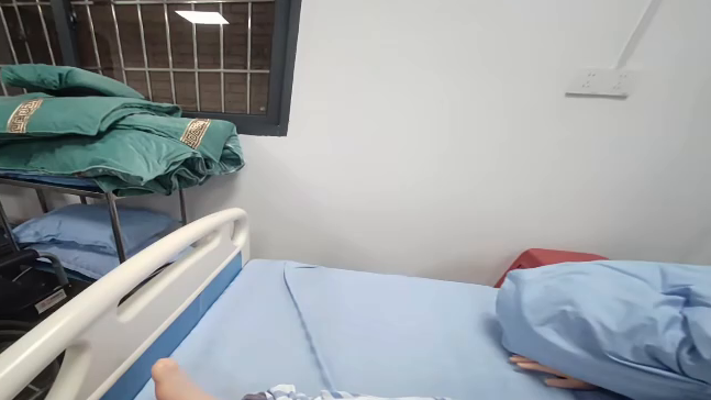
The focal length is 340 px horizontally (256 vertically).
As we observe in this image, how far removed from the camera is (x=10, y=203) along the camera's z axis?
160.1 cm

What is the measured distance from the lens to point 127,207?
61.07 inches

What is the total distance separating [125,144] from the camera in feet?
2.87

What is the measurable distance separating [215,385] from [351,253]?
3.397ft

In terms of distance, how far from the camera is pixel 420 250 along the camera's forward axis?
57.46 inches

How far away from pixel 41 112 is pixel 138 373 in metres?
1.00

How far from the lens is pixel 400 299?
35.66 inches

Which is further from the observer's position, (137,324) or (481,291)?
(481,291)

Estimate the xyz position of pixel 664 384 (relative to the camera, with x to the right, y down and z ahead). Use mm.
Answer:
(461, 374, 574)

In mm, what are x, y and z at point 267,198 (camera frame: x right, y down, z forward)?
(-377, -9, 1456)

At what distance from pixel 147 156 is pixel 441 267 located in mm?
1216

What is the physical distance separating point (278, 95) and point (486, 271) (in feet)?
4.00

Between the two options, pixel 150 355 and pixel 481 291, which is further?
pixel 481 291

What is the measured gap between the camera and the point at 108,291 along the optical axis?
36.8cm

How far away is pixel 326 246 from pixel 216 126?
0.77 metres

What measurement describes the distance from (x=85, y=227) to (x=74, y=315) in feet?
3.78

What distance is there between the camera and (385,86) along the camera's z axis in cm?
133.1

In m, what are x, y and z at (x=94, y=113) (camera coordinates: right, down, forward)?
(-0.686, -0.312, 0.848)

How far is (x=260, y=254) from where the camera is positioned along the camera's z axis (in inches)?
61.14

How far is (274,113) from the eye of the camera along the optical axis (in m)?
1.36
